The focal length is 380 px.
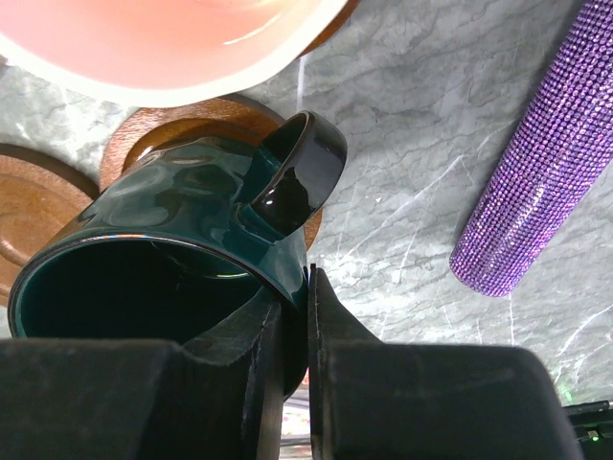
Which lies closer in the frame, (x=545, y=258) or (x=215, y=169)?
(x=215, y=169)

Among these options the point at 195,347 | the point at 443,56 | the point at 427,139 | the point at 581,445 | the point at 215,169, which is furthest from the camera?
the point at 581,445

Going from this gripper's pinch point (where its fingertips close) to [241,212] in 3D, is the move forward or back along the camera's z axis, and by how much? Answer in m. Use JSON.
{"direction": "back", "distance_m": 0.036}

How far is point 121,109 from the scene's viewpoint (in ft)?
0.564

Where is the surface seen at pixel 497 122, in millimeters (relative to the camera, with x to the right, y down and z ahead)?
(88, -51, 179)

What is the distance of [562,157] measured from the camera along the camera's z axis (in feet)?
0.516

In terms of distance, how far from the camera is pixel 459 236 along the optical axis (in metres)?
0.218

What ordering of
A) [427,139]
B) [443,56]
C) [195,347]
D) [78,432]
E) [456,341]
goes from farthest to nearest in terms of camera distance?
[456,341] > [427,139] > [443,56] > [195,347] > [78,432]

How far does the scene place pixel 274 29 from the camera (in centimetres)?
7.5

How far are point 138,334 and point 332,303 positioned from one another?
0.302 feet

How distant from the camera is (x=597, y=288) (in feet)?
0.802

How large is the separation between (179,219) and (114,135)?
0.302 feet

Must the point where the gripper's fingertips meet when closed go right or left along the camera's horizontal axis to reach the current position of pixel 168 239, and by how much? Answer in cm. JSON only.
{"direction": "left", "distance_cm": 3.2}

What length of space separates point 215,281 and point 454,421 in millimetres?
164

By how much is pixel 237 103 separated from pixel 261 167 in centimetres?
3.8

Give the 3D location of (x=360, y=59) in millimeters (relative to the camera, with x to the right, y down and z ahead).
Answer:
(20, -73, 162)

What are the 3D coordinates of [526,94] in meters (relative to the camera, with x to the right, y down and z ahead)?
(0.098, -0.062, 0.172)

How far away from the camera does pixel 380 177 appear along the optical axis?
195mm

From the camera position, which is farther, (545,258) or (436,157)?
(545,258)

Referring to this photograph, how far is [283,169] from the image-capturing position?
0.107 m

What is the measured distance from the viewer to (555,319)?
0.261 m

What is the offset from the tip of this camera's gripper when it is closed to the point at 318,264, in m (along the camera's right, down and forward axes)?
(0.008, 0.003, 0.078)

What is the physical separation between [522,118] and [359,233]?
0.099 meters

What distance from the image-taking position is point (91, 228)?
0.099m

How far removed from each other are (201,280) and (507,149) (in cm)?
15.9

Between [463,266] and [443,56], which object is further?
[463,266]

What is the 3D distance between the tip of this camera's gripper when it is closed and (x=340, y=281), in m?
0.090
